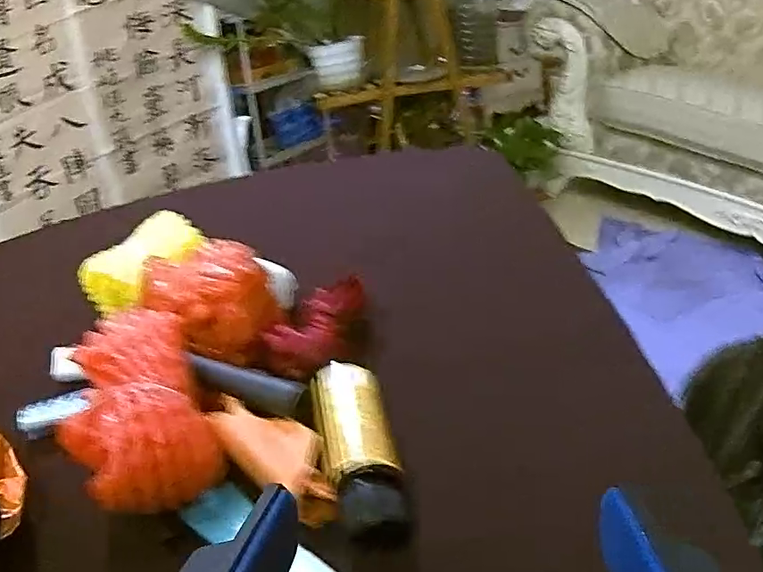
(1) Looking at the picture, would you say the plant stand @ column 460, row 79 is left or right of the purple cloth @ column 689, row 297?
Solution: left
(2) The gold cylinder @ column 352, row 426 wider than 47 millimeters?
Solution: No
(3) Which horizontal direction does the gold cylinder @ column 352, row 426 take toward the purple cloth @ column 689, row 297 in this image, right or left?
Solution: right
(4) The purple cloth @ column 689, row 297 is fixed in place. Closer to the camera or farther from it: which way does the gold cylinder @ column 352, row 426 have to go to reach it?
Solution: farther
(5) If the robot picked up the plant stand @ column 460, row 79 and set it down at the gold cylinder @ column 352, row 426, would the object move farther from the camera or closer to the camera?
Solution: closer
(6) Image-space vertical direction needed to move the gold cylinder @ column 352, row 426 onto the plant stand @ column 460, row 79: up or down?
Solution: up
